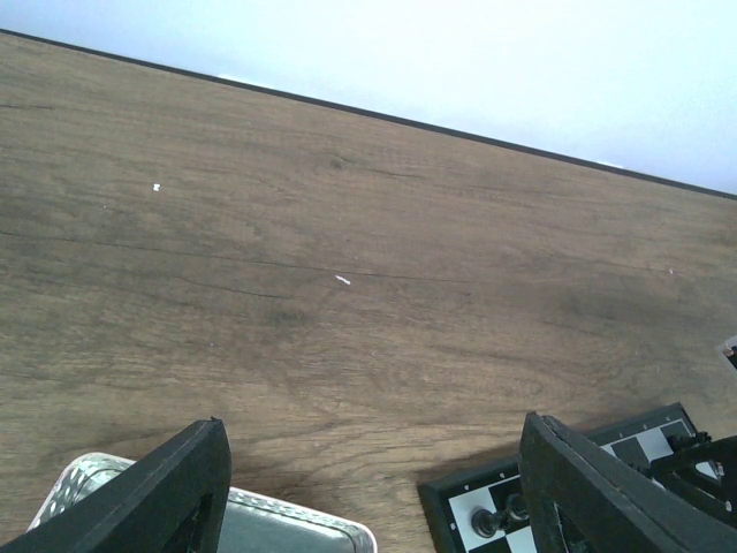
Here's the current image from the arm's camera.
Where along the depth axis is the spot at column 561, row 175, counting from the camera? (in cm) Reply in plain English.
The spot at column 561, row 175 lies at roughly 59.8 centimeters from the camera.

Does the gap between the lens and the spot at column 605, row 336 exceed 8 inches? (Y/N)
Y

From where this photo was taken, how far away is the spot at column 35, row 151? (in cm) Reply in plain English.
The spot at column 35, row 151 lies at roughly 37.6 centimeters from the camera.

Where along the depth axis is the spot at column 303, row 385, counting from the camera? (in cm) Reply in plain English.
From the viewpoint of this photo, the spot at column 303, row 385 is 33.9 centimeters away.

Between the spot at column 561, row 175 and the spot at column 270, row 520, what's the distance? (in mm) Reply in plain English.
The direct distance between the spot at column 561, row 175 and the spot at column 270, row 520 works out to 533 millimeters.

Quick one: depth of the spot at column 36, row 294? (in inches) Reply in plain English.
The depth of the spot at column 36, row 294 is 12.4 inches.

